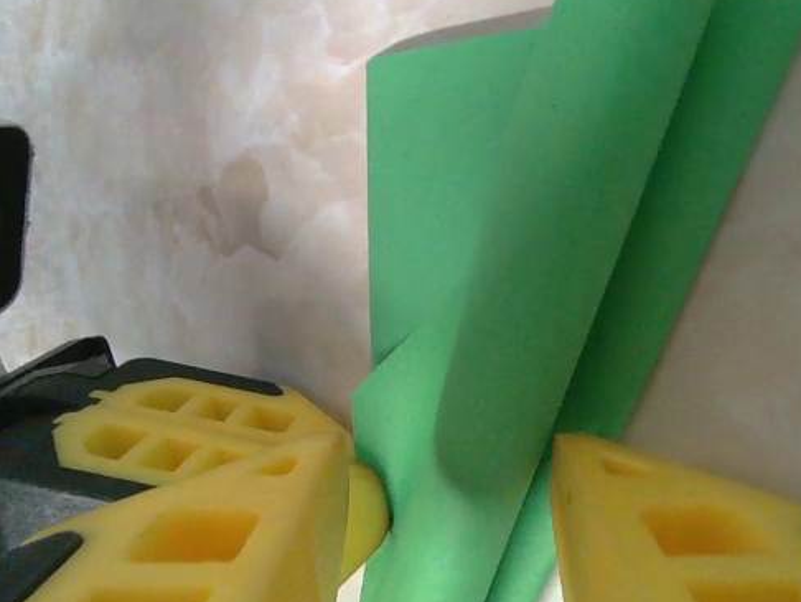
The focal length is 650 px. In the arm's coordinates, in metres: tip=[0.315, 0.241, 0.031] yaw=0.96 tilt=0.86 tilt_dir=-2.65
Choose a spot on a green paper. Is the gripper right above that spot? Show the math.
Green paper: pixel (760, 17)
Where the gripper would land: (477, 454)
Offset right in the image ≈ 0.034 m
Offset up in the image ≈ 0.062 m
Image right, in the arm's axes = (cos(yaw), sin(yaw)) = (cos(0.96), sin(0.96)) = (0.574, 0.819)
Image up, in the arm's axes = (-sin(yaw), cos(yaw)) = (-0.819, 0.574)
Move = offset right × image right + offset up × image up = 0.034 × (0.574, 0.819) + 0.062 × (-0.819, 0.574) = (-0.031, 0.063) m
Goal = tip + move = (0.315, 0.241) + (-0.031, 0.063) = (0.284, 0.304) m
Distance to move = √((-0.031)² + 0.063²) = 0.070 m
Lined up (within 0.02 m)? 0.070 ≥ 0.02, so no
